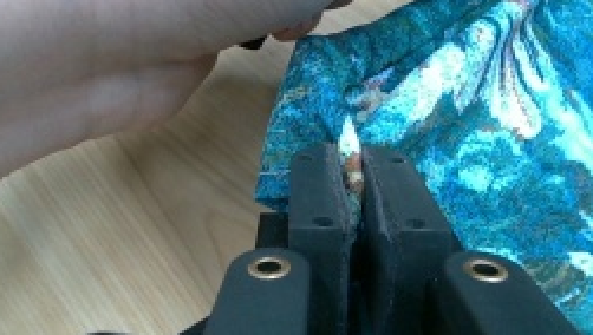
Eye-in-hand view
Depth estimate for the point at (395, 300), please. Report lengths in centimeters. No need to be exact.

about 8 cm

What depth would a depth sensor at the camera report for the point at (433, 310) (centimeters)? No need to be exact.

about 7 cm

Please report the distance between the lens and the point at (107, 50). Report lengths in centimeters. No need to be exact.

about 10 cm

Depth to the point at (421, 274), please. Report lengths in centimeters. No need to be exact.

about 8 cm

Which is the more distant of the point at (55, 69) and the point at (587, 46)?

the point at (587, 46)

